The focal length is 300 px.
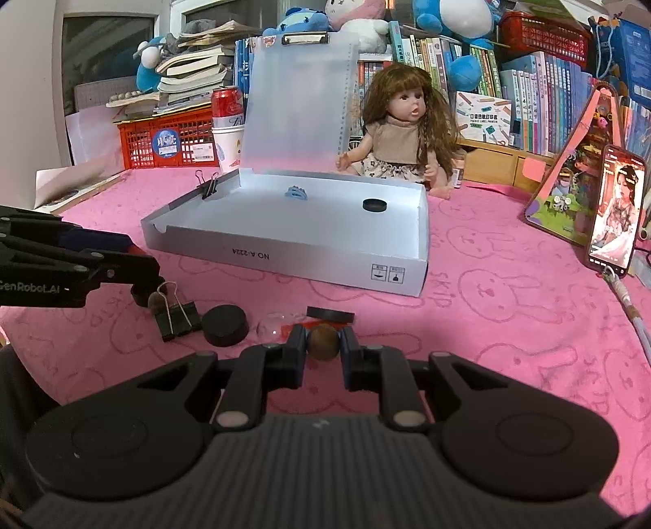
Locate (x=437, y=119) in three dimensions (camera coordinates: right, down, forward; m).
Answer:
(0.200, -0.242, 0.461)

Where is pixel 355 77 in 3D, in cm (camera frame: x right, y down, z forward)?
(6.3, -34.6, 50.1)

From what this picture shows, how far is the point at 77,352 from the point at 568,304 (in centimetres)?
44.5

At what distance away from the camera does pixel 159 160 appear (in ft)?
2.285

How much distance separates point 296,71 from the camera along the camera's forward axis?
0.526 m

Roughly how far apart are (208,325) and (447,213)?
0.354 metres

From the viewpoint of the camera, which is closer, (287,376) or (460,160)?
(287,376)

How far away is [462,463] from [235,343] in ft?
0.591

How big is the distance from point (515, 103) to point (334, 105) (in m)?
0.371

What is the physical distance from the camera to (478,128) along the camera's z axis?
19.71 inches

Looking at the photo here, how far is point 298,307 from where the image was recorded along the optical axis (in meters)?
0.235

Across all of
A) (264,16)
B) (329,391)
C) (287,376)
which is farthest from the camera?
(264,16)

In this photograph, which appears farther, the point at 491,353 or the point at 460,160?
the point at 460,160

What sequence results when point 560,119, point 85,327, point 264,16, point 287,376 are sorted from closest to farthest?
point 287,376 < point 85,327 < point 560,119 < point 264,16

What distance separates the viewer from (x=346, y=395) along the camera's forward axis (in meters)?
0.166

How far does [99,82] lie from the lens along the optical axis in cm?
57.1

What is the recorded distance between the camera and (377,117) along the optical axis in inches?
19.27

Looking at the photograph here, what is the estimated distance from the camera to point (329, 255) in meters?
0.246

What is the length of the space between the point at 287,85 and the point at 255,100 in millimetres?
75

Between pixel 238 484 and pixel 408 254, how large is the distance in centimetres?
28.5

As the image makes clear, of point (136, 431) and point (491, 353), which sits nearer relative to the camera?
point (136, 431)

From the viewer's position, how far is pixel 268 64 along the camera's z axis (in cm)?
53.4

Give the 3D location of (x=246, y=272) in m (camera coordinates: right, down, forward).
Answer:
(-0.070, 0.012, 0.274)
